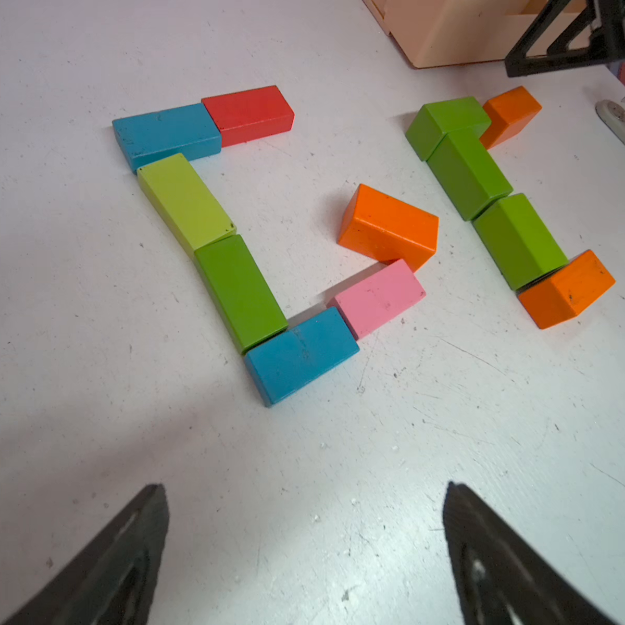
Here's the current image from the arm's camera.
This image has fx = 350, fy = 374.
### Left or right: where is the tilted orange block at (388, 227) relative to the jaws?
right

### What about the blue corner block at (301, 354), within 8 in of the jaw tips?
yes

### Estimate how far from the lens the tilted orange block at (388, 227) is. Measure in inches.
8.8 in

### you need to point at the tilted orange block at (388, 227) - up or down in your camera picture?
up

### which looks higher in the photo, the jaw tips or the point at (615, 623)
the jaw tips

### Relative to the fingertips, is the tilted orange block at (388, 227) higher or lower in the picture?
higher

